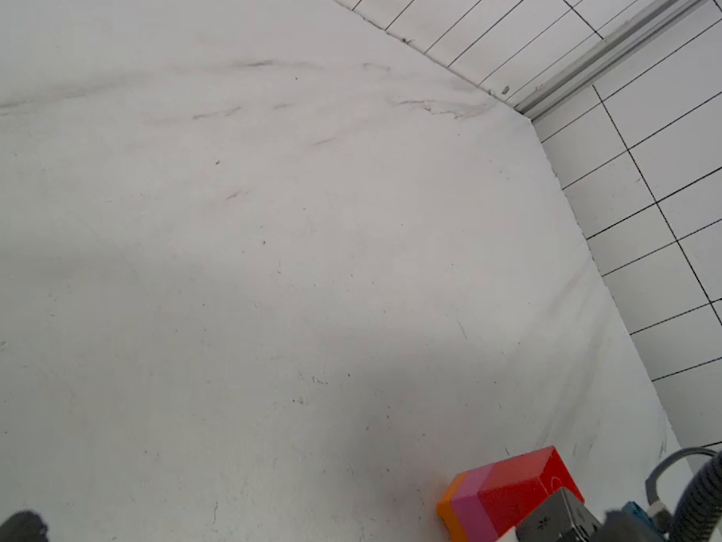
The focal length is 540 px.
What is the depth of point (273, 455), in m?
0.256
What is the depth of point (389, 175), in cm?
45.2
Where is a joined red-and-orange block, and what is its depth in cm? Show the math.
Location: (490, 496)
Endpoints: (451, 539), (561, 456)
Size in the image = √((561 - 451)² + (539 - 456)²) = 138 px
True size ≈ 7.5 cm
Distance from the camera = focal length × true size / size in the image = 540 × 7.5 / 138 = 29.3 cm
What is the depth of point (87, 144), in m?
0.265
